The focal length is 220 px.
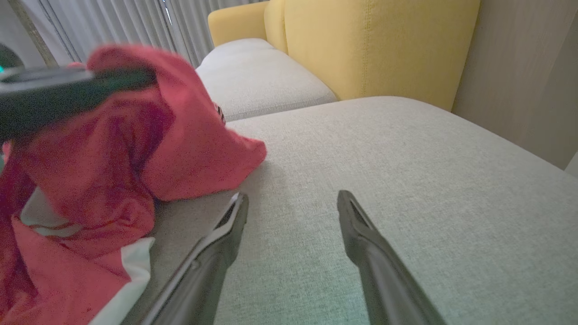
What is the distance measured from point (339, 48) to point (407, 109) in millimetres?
336

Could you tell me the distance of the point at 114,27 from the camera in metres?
2.78

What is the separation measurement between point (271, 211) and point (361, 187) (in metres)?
0.09

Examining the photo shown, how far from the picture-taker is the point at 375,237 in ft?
0.26

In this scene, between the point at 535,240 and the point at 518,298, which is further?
the point at 535,240

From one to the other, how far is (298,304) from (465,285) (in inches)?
4.43

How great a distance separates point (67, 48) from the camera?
277.4 centimetres

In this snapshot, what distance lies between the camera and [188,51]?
10.106ft

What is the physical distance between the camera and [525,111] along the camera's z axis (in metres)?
0.47

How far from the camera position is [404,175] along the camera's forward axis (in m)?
0.23

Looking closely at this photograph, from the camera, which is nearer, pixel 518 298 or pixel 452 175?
pixel 518 298

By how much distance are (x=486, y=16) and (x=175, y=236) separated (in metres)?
0.76

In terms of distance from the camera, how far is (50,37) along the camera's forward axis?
8.356 ft

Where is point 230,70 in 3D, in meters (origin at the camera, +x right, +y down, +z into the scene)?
(-0.231, -0.431, 0.867)

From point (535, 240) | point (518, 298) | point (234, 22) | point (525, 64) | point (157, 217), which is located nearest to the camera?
point (518, 298)

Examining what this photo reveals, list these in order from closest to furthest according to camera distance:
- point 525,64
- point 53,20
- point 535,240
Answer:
1. point 535,240
2. point 525,64
3. point 53,20

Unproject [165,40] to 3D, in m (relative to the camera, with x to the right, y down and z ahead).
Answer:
(-1.689, -1.914, 2.970)

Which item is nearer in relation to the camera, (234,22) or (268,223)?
(268,223)

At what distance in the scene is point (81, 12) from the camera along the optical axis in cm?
261.9

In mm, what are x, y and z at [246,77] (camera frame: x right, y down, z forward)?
(-144, -345, 742)

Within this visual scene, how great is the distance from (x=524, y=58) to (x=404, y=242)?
57.7 centimetres

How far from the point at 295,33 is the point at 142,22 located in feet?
9.60

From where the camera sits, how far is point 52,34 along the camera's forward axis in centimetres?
258.8
